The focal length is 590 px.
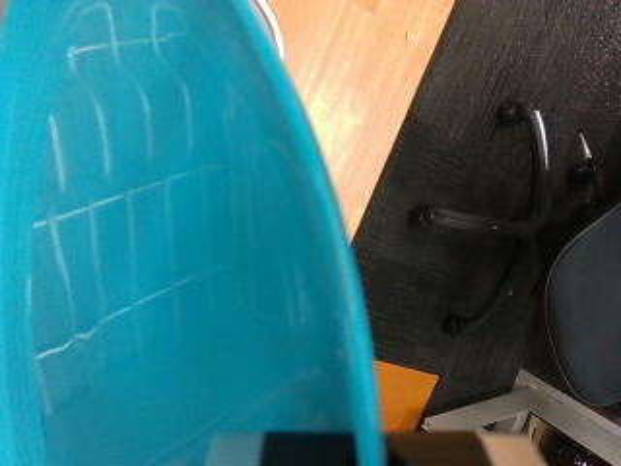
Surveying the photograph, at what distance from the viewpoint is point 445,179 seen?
1.508 metres

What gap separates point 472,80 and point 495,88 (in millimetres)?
80

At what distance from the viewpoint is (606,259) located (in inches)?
46.52

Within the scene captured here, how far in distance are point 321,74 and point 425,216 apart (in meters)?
1.024

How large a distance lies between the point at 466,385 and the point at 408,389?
0.754 ft

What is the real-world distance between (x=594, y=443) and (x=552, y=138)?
33.30 inches

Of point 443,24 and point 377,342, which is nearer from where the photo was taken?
point 443,24

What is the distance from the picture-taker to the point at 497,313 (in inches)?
68.75

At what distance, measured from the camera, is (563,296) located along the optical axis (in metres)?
1.178

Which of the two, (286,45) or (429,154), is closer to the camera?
(286,45)

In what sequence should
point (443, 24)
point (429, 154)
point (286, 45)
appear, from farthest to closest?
point (429, 154)
point (443, 24)
point (286, 45)

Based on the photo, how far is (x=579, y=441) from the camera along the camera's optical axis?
165.5cm

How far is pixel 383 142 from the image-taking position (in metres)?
0.488

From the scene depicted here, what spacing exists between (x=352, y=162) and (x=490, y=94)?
3.770ft

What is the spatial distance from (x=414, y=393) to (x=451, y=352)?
0.515ft

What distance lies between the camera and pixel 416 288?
1554 mm

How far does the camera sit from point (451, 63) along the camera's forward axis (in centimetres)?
143.7

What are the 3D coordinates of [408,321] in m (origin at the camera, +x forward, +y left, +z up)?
(1.572, -0.233, -0.237)

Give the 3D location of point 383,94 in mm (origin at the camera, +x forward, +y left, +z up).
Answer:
(475, -50, 110)

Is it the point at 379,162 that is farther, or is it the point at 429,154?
the point at 429,154

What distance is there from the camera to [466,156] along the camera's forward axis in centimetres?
152.3

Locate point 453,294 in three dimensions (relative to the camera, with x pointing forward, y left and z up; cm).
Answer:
(162.9, -36.3, -17.0)

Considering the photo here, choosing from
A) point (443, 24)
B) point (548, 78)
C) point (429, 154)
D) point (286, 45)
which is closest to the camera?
point (286, 45)
